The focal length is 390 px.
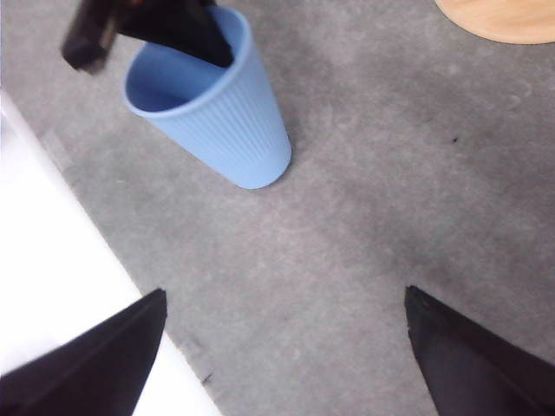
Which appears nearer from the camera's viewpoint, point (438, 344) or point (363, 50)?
point (438, 344)

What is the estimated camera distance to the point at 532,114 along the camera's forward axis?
0.878 feet

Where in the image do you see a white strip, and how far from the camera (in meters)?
(52, 287), 0.343 meters

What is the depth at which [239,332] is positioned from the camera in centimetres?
28.8

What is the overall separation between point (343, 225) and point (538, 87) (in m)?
0.16

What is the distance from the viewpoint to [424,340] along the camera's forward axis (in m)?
0.11

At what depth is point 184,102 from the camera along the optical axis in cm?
24.0

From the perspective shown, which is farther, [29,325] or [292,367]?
[29,325]

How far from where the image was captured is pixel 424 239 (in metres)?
0.27

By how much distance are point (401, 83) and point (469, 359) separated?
252 mm

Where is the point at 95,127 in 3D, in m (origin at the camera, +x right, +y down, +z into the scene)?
(-0.180, -0.075, 0.374)

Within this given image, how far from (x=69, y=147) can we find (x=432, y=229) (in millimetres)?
333

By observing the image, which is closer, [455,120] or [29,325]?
[455,120]

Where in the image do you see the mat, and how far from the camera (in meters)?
(285, 294), 0.285 meters

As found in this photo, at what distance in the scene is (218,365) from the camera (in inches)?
11.27

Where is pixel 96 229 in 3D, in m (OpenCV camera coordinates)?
(-0.165, 0.020, 0.345)

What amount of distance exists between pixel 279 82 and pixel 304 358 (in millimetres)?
218

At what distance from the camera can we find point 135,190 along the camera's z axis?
34.4 centimetres

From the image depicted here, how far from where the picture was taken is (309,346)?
0.27 metres
